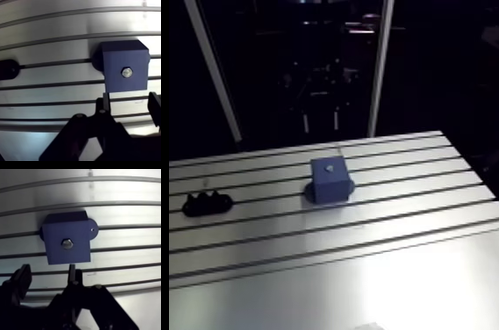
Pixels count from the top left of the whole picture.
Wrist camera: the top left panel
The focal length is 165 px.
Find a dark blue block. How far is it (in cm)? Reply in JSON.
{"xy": [123, 53], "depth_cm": 25.4}
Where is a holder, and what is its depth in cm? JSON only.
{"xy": [0, 70], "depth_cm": 32.0}
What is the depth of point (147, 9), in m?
0.290
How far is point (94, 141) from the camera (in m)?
0.425
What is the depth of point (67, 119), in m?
0.404
